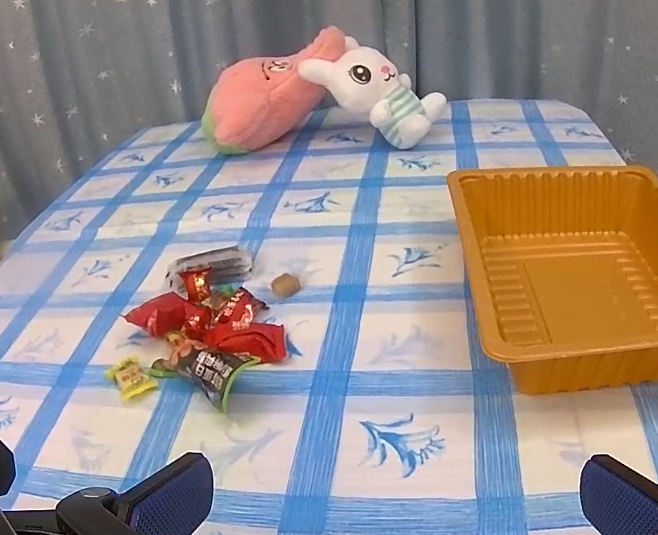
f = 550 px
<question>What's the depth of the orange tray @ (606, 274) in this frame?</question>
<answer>0.469 m</answer>
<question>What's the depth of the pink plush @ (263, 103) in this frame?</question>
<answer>0.747 m</answer>
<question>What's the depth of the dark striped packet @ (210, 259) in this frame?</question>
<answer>0.537 m</answer>
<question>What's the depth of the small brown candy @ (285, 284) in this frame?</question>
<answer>0.504 m</answer>
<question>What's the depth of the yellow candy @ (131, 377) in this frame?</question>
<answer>0.425 m</answer>
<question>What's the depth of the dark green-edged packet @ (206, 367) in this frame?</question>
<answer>0.396 m</answer>
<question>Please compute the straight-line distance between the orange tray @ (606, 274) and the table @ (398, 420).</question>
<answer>0.249 m</answer>
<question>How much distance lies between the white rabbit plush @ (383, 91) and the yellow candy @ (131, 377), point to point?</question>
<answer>0.480 m</answer>
